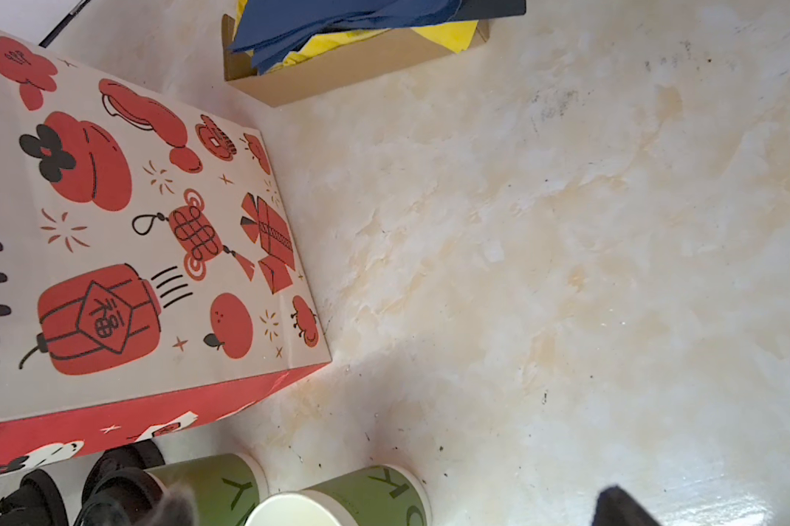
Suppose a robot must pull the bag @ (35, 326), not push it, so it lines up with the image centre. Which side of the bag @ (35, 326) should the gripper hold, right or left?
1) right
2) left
1
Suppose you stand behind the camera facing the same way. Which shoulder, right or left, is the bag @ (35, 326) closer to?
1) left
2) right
1
